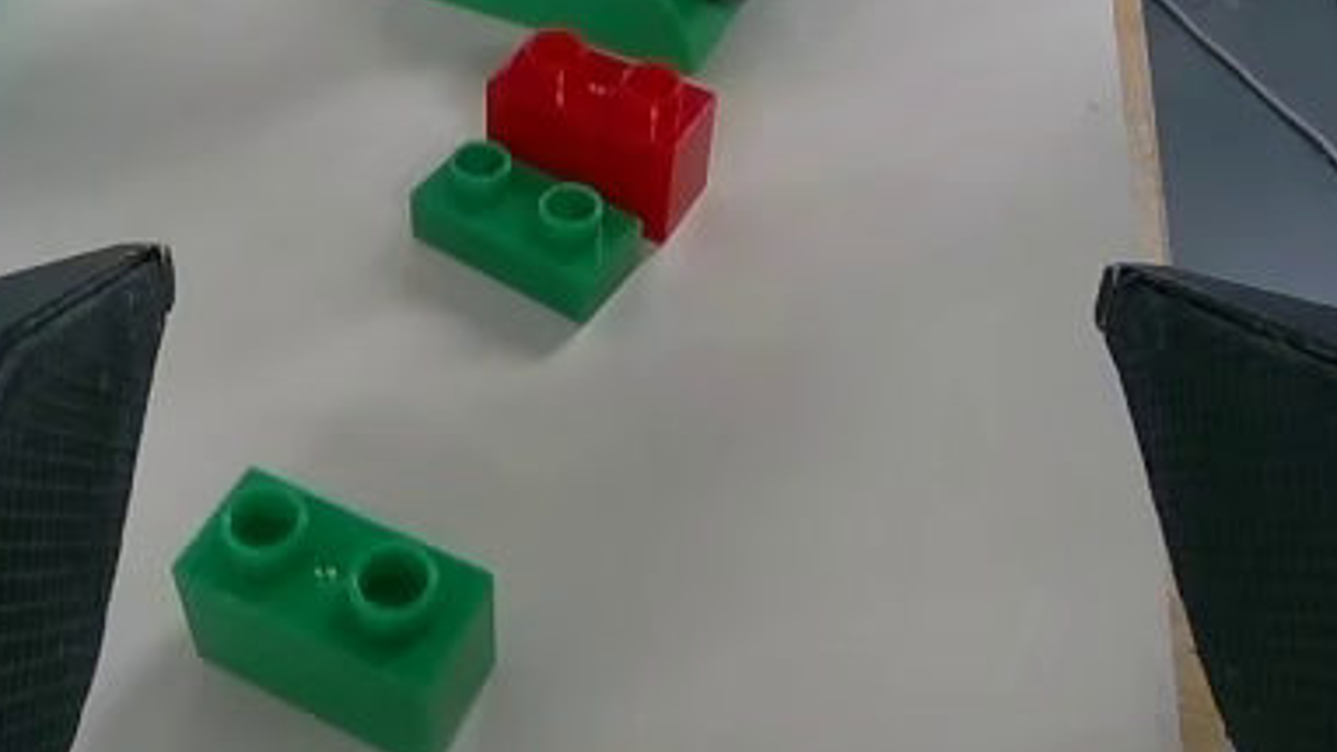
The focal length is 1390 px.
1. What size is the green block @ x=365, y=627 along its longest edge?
3.6 centimeters.
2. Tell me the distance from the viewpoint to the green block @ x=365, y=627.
14.5 centimeters.
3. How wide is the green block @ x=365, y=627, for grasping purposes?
2.3 centimeters.
